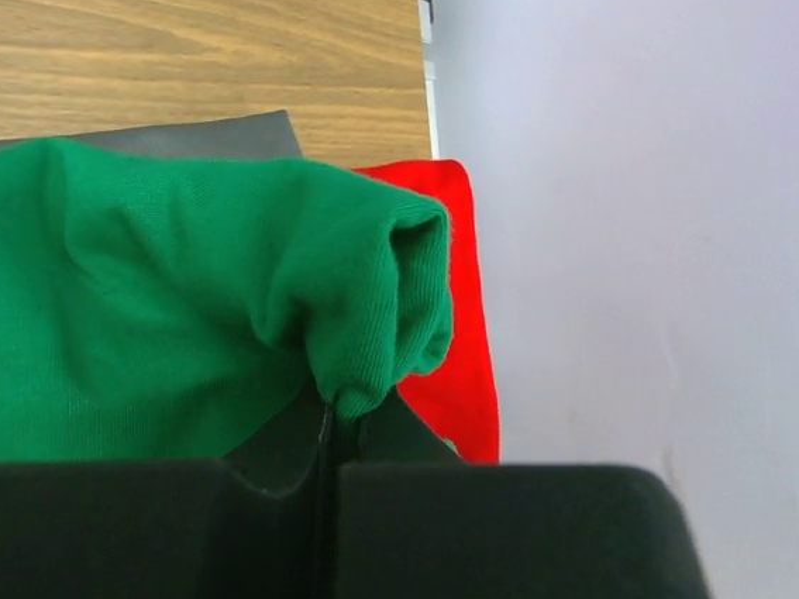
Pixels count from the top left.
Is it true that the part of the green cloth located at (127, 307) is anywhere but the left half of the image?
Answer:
no
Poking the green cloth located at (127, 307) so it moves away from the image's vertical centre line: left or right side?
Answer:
right
